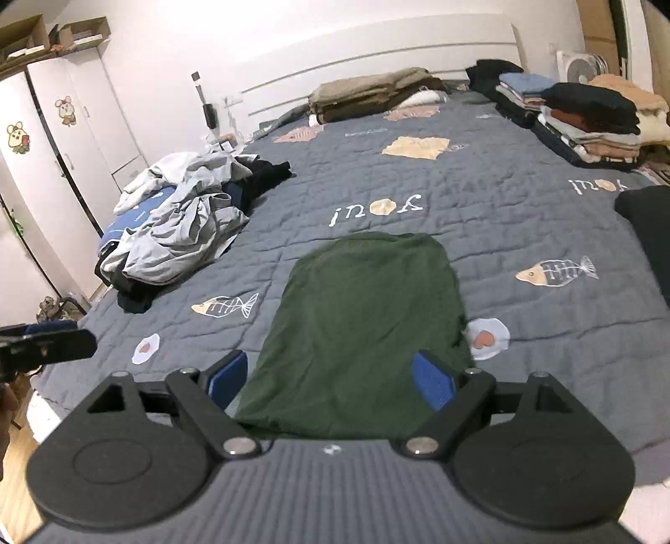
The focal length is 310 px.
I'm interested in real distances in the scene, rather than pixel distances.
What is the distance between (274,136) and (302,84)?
40.7cm

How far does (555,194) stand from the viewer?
1.633 feet

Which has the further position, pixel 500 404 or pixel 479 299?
pixel 479 299

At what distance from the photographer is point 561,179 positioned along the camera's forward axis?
0.535 meters

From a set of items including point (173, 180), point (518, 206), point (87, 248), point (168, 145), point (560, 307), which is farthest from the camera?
point (168, 145)

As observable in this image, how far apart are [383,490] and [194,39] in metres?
2.372

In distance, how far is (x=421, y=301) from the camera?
0.362 m

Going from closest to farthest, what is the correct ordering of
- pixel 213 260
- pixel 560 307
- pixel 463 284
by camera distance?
pixel 560 307
pixel 463 284
pixel 213 260

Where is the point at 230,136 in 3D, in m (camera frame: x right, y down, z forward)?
(-0.695, -0.991, 1.914)

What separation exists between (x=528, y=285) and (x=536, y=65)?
183.0 centimetres

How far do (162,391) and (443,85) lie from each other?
1.753 metres

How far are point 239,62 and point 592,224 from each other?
198.3 centimetres

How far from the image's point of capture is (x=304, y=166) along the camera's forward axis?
38.75 inches

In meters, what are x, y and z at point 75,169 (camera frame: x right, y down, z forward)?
(-1.746, -0.753, 1.478)

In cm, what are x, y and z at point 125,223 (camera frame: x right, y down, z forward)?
(-80.2, -22.0, 100.9)

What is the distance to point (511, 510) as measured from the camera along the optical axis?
0.033 meters

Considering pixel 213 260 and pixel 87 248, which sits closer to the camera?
pixel 213 260

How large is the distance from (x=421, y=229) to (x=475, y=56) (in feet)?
4.968

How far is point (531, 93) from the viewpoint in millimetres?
757

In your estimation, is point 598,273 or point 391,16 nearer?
point 598,273

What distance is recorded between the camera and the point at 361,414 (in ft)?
0.956

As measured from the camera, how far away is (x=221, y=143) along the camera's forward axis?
190.4cm

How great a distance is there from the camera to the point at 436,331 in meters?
0.322
